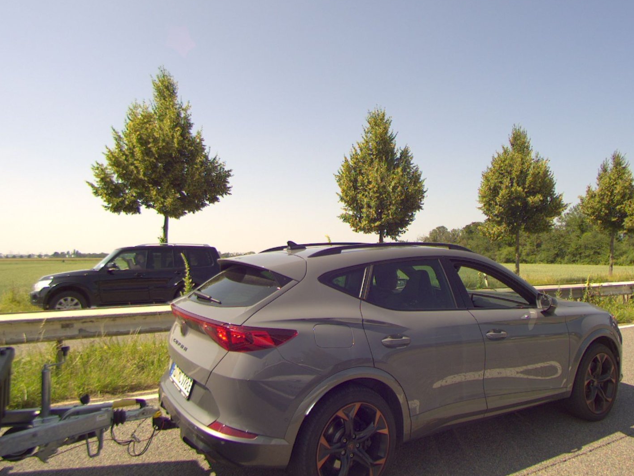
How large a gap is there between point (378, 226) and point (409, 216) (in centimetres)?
202

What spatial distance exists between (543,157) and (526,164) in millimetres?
1114

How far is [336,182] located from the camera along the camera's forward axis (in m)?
24.8

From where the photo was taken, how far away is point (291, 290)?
2.65 metres

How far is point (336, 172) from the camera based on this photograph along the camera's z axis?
86.8 feet

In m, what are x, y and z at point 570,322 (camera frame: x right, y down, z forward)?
(2.19, 0.71, 3.77)

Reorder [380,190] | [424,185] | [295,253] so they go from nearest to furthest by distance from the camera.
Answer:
[295,253] → [380,190] → [424,185]

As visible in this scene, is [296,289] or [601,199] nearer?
[296,289]

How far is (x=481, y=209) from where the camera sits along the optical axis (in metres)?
33.6

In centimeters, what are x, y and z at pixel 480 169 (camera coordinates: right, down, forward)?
(1226, -496, 3309)

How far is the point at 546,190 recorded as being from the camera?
31257mm

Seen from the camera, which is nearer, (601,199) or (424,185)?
(424,185)

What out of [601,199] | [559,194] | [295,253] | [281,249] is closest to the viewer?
[295,253]

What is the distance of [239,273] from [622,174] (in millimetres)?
42770

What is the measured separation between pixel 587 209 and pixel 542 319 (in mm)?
40079

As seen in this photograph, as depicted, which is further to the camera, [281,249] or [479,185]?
[479,185]

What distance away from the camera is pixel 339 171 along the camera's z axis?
1004 inches

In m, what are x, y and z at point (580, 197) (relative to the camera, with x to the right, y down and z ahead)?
(23.10, -3.45, 38.42)

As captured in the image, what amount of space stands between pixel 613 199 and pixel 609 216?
1348 mm

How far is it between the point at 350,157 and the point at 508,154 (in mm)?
13060

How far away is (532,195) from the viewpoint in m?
29.7

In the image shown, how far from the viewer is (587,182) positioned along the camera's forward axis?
126 feet

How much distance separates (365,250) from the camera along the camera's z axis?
309 centimetres
